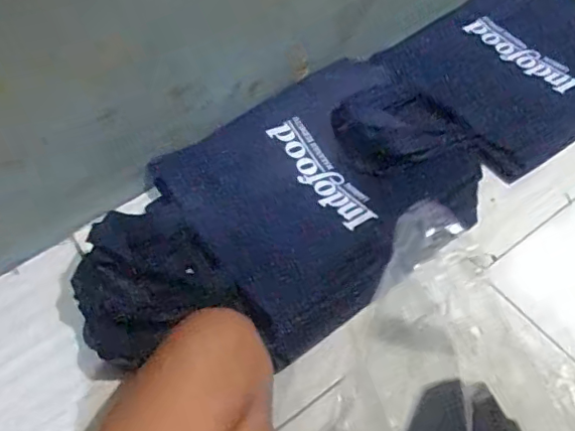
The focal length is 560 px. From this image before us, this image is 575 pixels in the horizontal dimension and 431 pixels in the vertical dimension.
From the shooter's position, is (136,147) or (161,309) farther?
(136,147)

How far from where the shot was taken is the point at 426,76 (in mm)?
868

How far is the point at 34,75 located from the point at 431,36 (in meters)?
0.633

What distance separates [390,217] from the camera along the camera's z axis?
2.496 ft

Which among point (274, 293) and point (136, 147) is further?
point (136, 147)

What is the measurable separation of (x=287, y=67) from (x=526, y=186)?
387mm

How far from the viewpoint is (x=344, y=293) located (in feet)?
2.282

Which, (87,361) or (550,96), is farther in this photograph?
(550,96)

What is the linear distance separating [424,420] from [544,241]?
0.397 meters

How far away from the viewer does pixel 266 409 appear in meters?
0.543

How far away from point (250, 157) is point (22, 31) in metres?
0.338

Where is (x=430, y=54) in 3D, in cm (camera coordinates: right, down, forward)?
(22.9, -25.8, 90.6)

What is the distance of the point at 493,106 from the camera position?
857mm

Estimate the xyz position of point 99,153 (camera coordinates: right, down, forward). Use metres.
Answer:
(-0.249, -0.082, 0.745)

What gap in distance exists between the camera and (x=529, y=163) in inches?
32.16

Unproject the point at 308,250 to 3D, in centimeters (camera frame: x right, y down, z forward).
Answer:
(2.7, 4.5, 72.7)

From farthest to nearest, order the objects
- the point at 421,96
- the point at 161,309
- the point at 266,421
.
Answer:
the point at 421,96 > the point at 161,309 > the point at 266,421

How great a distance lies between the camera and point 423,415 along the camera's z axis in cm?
46.6

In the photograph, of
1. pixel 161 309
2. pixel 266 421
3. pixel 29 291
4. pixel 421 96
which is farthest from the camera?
pixel 421 96

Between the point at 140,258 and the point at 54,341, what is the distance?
16.0 centimetres

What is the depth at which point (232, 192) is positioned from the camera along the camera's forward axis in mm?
778

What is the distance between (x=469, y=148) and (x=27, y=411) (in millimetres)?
668

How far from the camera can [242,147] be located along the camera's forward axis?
822 millimetres
